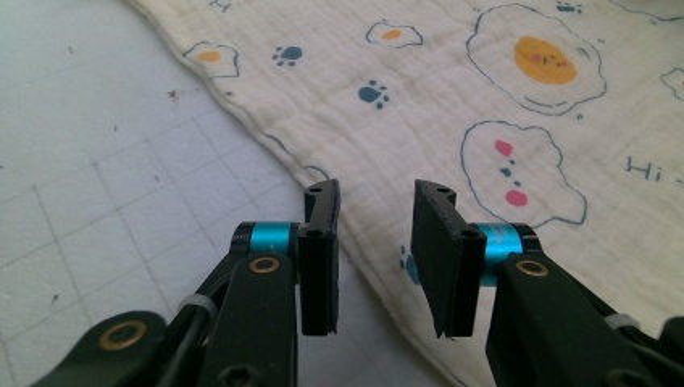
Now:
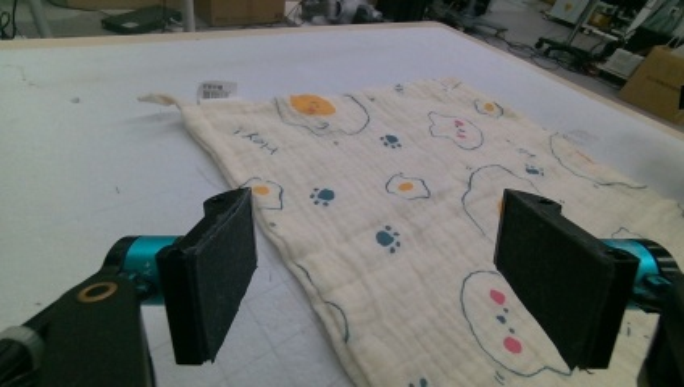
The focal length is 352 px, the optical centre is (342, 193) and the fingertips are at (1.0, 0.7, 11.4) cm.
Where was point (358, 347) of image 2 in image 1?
[347, 204]
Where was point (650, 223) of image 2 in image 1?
out of view
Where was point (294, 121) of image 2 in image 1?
out of view
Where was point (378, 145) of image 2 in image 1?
out of view
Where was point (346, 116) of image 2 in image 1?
out of view
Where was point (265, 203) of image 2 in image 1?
[217, 72]
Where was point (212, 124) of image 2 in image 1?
out of view
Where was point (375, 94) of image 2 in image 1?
out of view
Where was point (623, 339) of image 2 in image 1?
[652, 185]
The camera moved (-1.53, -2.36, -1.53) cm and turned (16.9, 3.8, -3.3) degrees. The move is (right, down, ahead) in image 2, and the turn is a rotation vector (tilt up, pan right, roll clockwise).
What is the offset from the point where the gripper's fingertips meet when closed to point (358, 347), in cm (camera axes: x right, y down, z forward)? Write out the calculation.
Match in image 1: (347, 204)
Lens distortion: small
With the camera's turn undone = (347, 204) rotated by (-16.9, -3.8, 3.3) degrees = (319, 312)
Parallax in x = 319 − 358 = -39 px
Pixels from centre = 319 − 342 = -23 px
Depth = (focal length × move right − pixels from centre × move ahead) ÷ parallax = (352 × (-1.53) − (-23) × (-1.53)) ÷ (-39) = (-538.56 − 35.19) ÷ (-39) = -573.75 ÷ (-39) = 14.7 cm
Right of the camera = (x − centre x) × depth ÷ focal length = (358 − 342) × 14.7 ÷ 352 = 0.7 cm
Down from the camera = (y − centre y) × depth ÷ focal length = (347 − 193) × 14.7 ÷ 352 = 6.4 cm
Offset = (right, down, depth) − fingertips = (0.7, 6.4, 14.7) − (1.0, 0.7, 11.4) = (-0.3, 5.7, 3.3) cm
Would the fingertips close on that exact spot? no
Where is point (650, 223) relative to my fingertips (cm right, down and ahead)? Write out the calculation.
Match in image 1: out of view, so can't triangulate
Depth by eye ≈ 25.3 cm
Right of the camera ≈ 22.5 cm
Down from the camera ≈ 2.2 cm
Offset = (right, down, depth) − fingertips = (22.5, 2.2, 25.3) − (1.0, 0.7, 11.4) = (21.5, 1.5, 13.9) cm
Would the fingertips close on that exact spot? no
